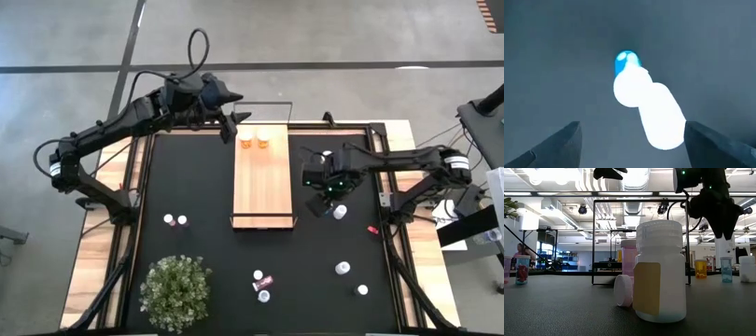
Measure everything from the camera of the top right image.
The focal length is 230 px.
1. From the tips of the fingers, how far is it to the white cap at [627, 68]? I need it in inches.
3 inches
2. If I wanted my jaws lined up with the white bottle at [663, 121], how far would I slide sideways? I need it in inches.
right 1 inch
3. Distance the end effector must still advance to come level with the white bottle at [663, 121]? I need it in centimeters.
5 centimeters
